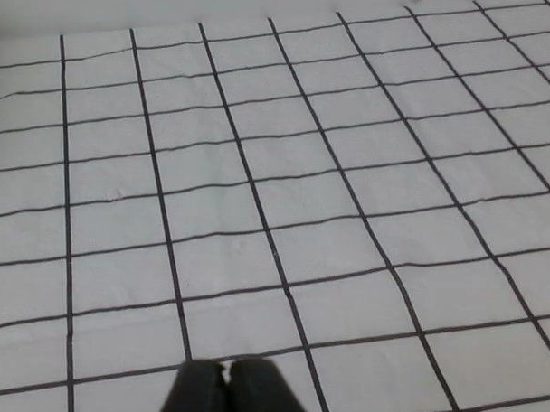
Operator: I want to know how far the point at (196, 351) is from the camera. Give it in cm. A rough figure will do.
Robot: 34 centimeters
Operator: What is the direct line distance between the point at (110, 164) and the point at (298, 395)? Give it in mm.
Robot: 185 millimeters
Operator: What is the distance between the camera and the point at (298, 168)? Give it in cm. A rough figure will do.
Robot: 44 centimeters
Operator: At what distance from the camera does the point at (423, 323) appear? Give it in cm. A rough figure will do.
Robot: 35 centimeters
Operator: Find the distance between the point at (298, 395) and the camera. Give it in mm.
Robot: 319 millimeters
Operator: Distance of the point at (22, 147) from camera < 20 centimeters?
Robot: No
